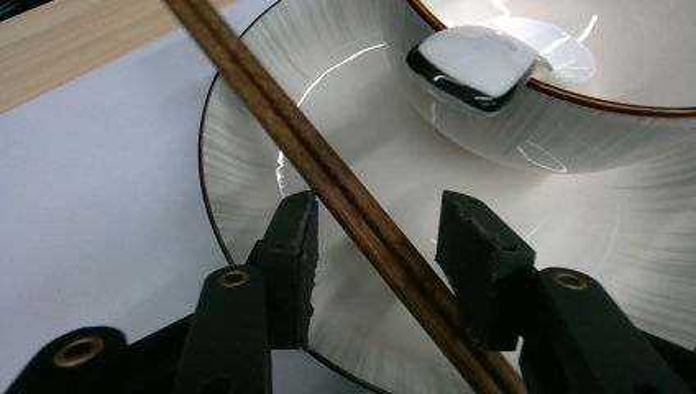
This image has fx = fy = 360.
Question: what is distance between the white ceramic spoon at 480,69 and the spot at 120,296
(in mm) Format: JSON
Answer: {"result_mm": 135}

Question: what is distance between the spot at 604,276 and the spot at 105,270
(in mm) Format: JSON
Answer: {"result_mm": 177}

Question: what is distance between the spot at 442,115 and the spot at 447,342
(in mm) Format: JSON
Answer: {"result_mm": 61}

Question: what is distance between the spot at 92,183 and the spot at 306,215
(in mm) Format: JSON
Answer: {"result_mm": 111}

